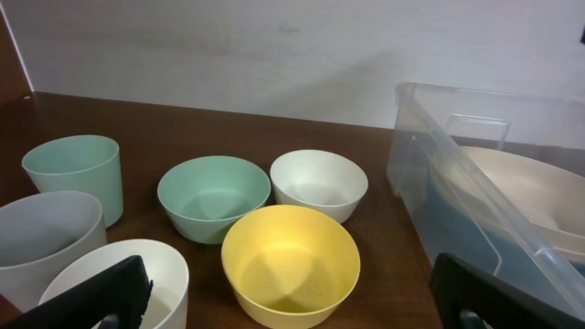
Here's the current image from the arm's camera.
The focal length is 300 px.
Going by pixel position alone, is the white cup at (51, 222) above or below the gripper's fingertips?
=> Above.
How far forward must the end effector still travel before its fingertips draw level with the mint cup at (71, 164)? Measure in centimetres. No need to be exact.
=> 21 centimetres.
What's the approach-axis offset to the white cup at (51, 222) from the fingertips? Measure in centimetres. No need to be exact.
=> 12 centimetres.
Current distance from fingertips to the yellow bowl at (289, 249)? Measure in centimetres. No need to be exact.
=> 22 centimetres.
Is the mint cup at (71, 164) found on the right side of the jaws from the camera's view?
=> Nope.
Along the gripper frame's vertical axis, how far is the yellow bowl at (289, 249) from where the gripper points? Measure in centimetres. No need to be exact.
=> 14 centimetres down.
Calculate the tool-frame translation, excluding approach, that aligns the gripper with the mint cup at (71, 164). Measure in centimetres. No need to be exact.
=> 24 centimetres to the left; 6 centimetres down.
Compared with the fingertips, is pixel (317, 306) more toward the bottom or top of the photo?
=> Bottom.
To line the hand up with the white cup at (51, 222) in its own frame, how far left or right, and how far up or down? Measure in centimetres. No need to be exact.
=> 20 centimetres to the left; 7 centimetres down.
